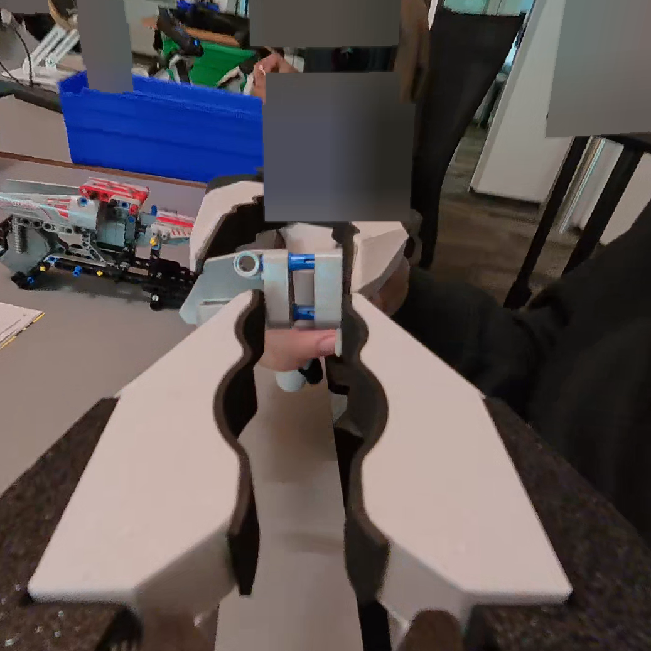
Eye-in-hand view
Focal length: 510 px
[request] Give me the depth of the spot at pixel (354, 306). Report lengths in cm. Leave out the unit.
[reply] 12.6
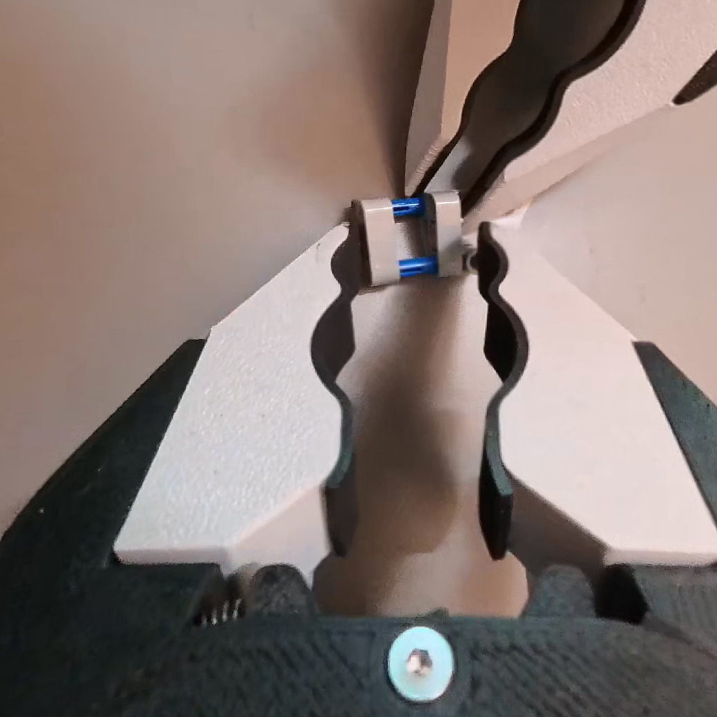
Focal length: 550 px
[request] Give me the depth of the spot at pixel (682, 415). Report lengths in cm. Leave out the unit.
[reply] 7.7
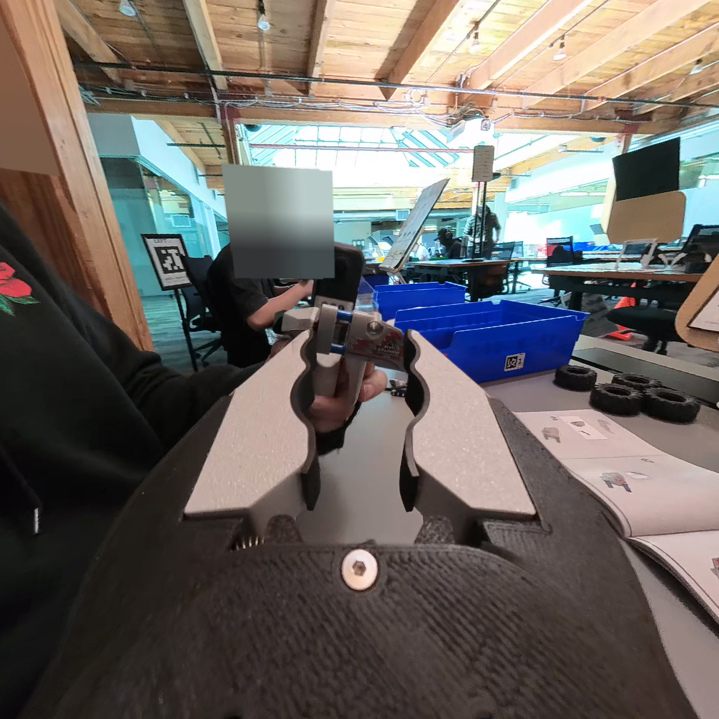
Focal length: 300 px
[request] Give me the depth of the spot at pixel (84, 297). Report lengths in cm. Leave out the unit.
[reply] 60.5
